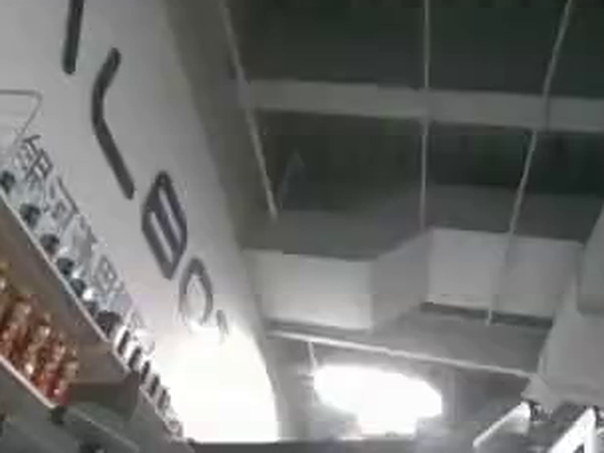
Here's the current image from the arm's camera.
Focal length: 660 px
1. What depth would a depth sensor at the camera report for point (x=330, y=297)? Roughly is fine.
5.2 m
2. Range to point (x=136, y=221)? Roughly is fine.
3.3 m
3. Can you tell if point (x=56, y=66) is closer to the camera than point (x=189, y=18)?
Yes
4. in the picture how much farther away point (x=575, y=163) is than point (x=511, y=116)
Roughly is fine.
0.6 m
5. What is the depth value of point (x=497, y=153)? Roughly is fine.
4.6 m
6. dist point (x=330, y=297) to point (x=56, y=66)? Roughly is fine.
3.2 m
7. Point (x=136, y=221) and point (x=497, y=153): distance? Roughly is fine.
2.5 m
